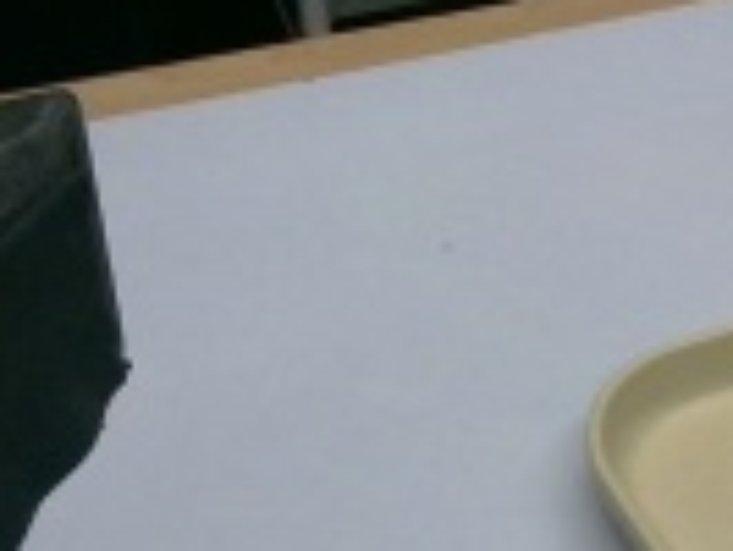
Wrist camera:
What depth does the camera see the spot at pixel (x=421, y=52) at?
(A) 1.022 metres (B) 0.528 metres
B
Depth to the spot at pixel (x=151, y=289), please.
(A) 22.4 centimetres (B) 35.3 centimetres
B
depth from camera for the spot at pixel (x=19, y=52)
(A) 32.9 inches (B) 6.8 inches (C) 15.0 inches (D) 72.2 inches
D
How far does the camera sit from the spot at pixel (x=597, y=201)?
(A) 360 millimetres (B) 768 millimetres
A
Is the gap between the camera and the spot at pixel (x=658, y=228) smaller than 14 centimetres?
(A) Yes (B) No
B
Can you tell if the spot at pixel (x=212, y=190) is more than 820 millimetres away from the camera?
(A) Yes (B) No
B
